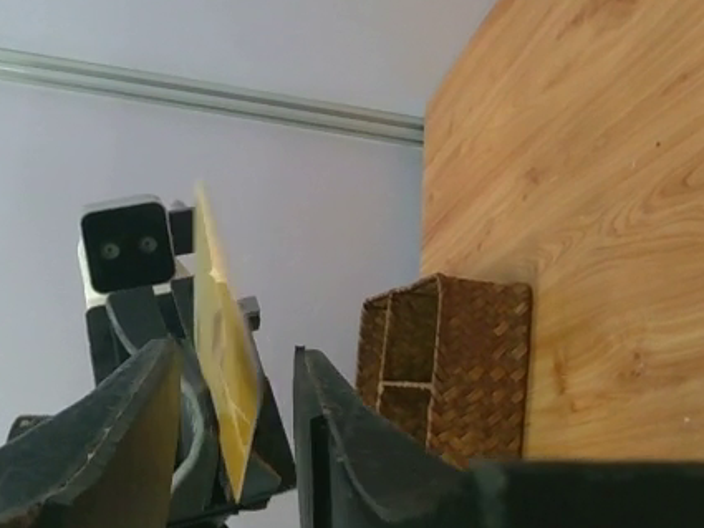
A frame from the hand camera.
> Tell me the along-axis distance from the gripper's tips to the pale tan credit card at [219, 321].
That'd be 1.3 cm.
